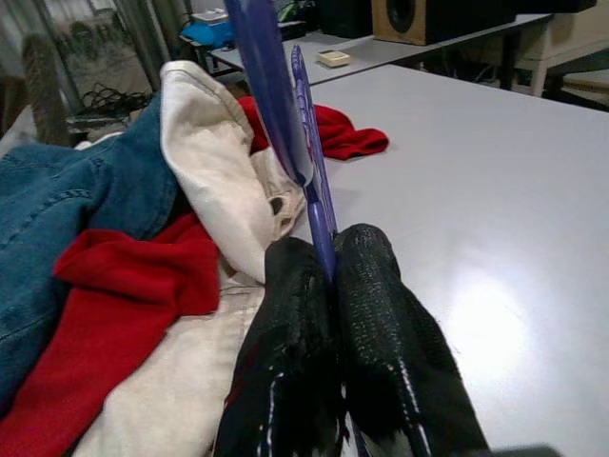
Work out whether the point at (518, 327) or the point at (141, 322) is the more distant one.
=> The point at (518, 327).
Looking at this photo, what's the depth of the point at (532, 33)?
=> 94.7 cm.
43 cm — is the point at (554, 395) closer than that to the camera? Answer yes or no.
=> Yes.
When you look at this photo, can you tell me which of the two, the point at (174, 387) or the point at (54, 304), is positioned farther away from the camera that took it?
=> The point at (54, 304).
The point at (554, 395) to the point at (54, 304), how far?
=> 25.5 cm.
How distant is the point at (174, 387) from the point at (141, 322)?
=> 3.9 cm.
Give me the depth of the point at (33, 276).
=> 19.4 cm.
